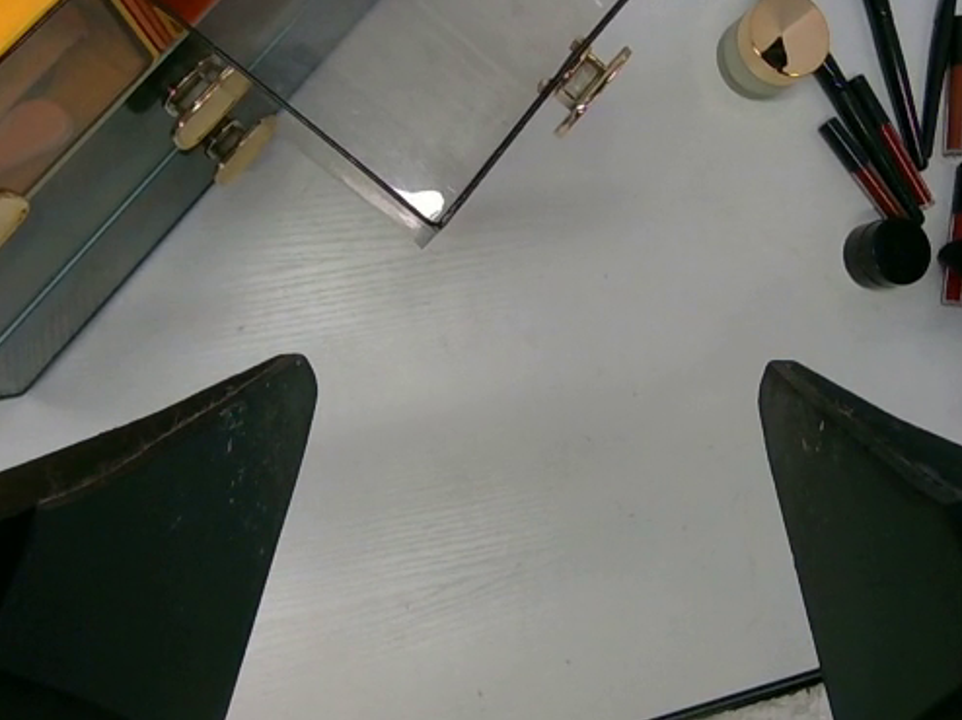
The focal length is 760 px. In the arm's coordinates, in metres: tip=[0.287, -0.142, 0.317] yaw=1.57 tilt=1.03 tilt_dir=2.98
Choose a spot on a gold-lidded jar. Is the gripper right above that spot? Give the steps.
Gold-lidded jar: at (776, 39)
Spot straight below the gripper: (416, 378)
Error right in the image ≈ 0.204 m
Error up in the image ≈ 0.205 m
Image right, in the arm's axes = (cos(yaw), sin(yaw)) = (cos(1.57), sin(1.57)) = (0.001, 1.000)
Image up, in the arm's axes = (-sin(yaw), cos(yaw)) = (-1.000, 0.001)
Move = error right × image right + error up × image up = 0.204 × (0.001, 1.000) + 0.205 × (-1.000, 0.001) = (-0.205, 0.204) m
Goal = tip + move = (0.287, -0.142) + (-0.205, 0.204) = (0.082, 0.062) m
Length of the move = √((-0.205)² + 0.204²) = 0.289 m
Lined up (within 0.02 m)? 0.289 ≥ 0.02, so no
